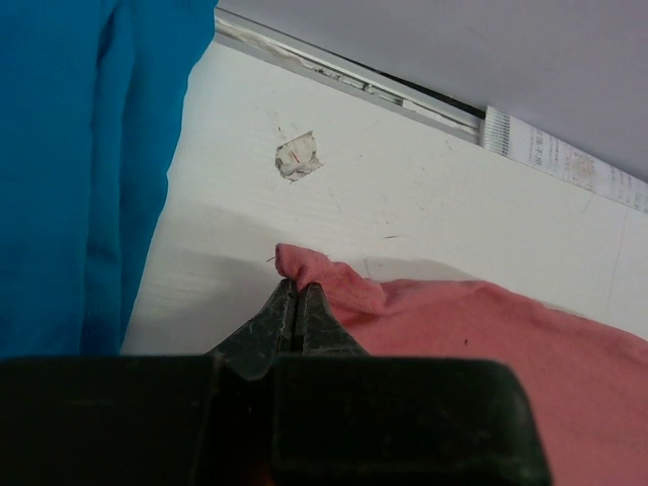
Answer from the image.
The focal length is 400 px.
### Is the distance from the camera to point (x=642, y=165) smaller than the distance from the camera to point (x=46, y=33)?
No

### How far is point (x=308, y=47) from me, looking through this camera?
25.5 centimetres

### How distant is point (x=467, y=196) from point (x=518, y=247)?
5.4 centimetres

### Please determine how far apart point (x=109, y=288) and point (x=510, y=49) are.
26.6 centimetres

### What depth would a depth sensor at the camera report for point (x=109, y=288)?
14.5 centimetres

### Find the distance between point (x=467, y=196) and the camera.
26.2 centimetres

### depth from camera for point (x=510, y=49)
25.1 centimetres

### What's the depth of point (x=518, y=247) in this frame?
27.4 centimetres

